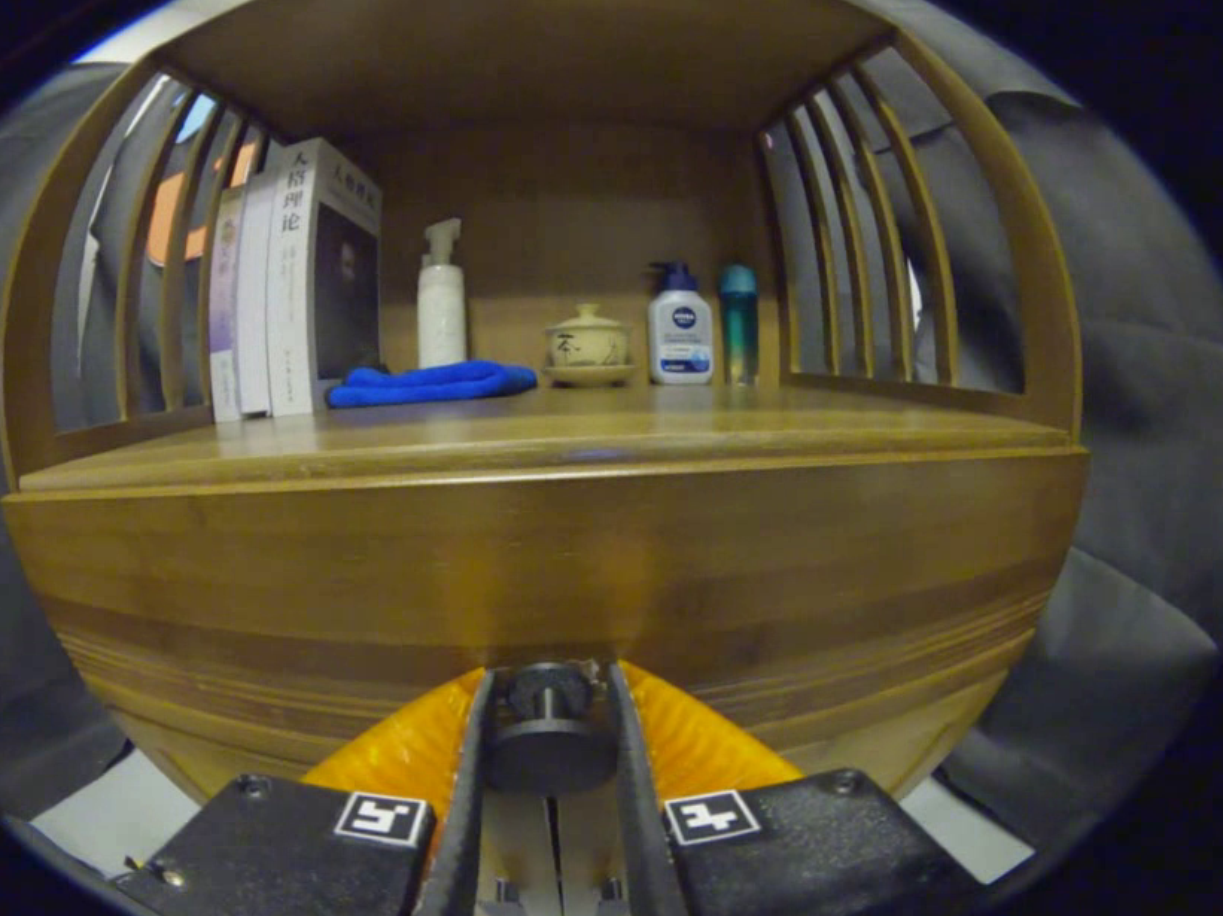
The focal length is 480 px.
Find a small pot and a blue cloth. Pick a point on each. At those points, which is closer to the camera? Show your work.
Small pot: pixel (587, 340), depth ≈ 38.4 cm
Blue cloth: pixel (475, 377), depth ≈ 33.1 cm
Comparison: 33.1 < 38.4
Answer: blue cloth
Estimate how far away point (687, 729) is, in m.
0.10
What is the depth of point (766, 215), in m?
0.40
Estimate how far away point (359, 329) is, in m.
0.39
